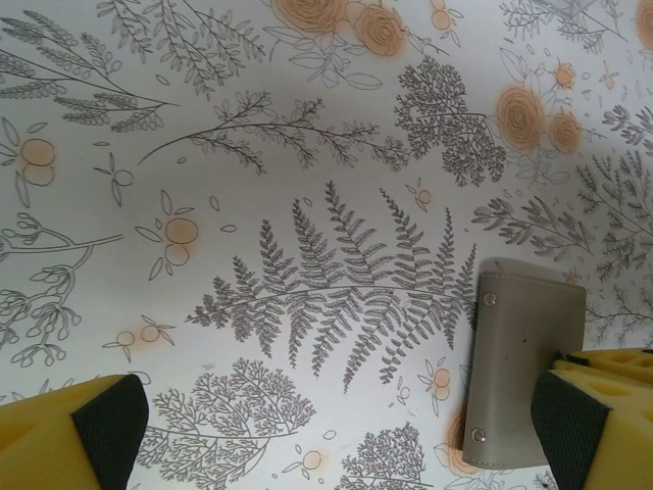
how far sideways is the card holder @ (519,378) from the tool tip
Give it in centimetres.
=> 10.2 centimeters to the right
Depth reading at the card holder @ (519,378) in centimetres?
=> 21.6 centimeters
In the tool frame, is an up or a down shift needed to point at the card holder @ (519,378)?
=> down
